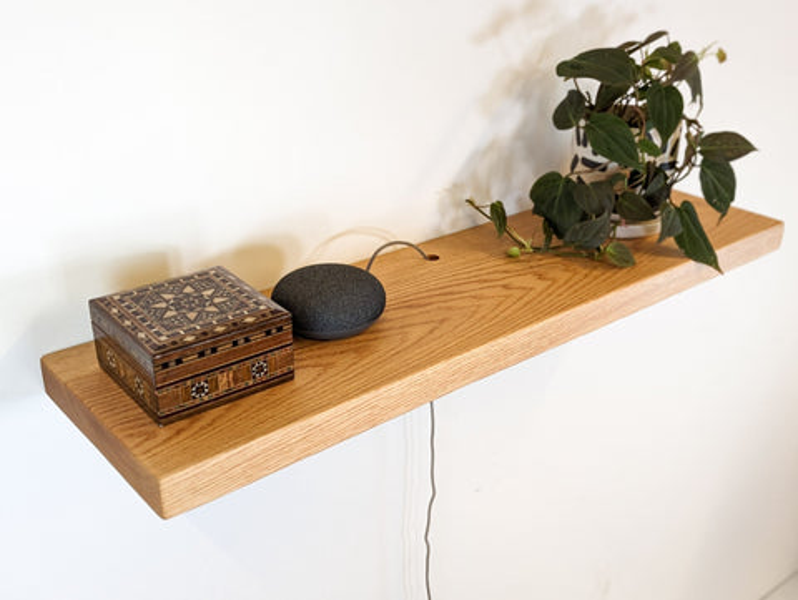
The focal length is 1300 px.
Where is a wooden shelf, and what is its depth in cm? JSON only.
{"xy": [386, 358], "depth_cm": 119.1}
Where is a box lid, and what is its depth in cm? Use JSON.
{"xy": [185, 313], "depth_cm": 111.4}
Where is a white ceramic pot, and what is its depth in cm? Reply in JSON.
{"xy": [610, 168], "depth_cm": 144.8}
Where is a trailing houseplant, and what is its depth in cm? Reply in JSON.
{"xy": [630, 155], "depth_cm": 129.5}
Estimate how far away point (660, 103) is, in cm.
130.2
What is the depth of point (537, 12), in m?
1.425
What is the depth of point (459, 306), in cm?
128.6
